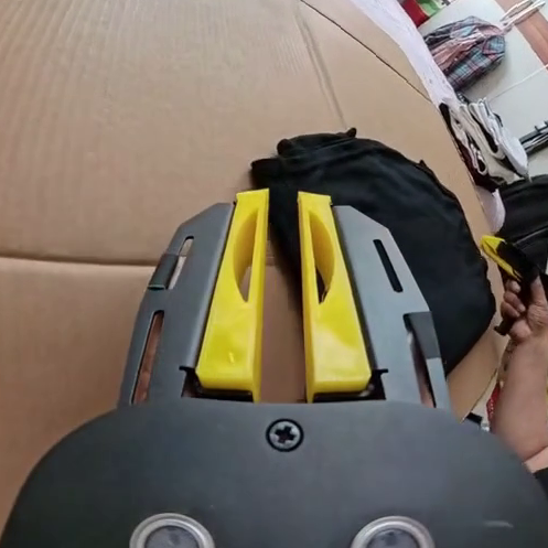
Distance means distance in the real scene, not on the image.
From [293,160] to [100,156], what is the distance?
0.183 m

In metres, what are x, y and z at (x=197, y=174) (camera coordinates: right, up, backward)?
(-0.066, 0.083, -0.251)

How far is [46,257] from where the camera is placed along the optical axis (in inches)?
6.49

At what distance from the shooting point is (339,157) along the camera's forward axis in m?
0.371

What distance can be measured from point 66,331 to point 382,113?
2.181ft

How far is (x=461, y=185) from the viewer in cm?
83.7

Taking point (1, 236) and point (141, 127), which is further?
point (141, 127)

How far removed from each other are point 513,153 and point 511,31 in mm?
2094

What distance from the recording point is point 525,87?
1.816 meters

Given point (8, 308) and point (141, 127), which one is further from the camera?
point (141, 127)

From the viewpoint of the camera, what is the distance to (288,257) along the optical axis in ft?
0.951

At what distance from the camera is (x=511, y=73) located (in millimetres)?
1871

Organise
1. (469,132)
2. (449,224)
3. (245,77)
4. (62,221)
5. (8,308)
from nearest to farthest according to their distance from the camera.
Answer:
(8,308) → (62,221) → (245,77) → (449,224) → (469,132)

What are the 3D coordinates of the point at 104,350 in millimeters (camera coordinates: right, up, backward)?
(-104, -52, -179)

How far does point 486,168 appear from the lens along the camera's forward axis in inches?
40.76

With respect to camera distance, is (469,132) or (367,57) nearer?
(367,57)

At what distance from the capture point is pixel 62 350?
16.2 centimetres

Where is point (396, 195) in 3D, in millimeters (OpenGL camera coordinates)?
(194, 116, -456)

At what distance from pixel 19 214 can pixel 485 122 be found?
1.430m

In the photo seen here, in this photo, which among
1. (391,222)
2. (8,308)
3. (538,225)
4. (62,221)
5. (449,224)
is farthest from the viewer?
(538,225)

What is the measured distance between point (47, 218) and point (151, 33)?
0.230 meters

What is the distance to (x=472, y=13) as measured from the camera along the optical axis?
195.8 cm

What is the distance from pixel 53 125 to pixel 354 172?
1.150ft
